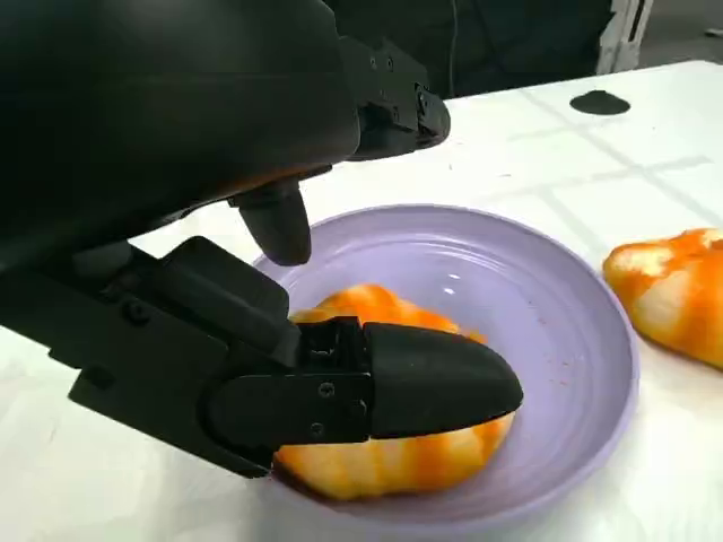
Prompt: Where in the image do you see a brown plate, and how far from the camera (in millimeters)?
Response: The camera can't see the brown plate from here.

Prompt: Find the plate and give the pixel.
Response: (588, 339)

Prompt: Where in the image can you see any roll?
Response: (395, 463)

